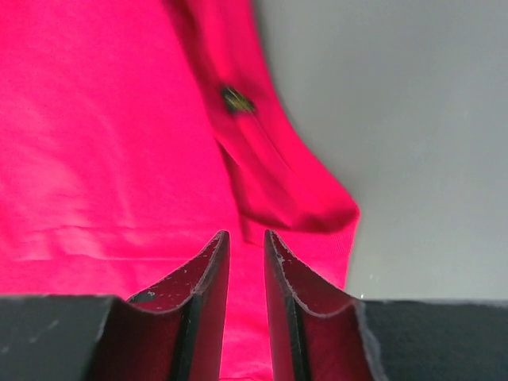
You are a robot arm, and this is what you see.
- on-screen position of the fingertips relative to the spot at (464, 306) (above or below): above
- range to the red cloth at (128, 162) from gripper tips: 8.3 cm
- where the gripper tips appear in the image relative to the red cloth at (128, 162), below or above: below
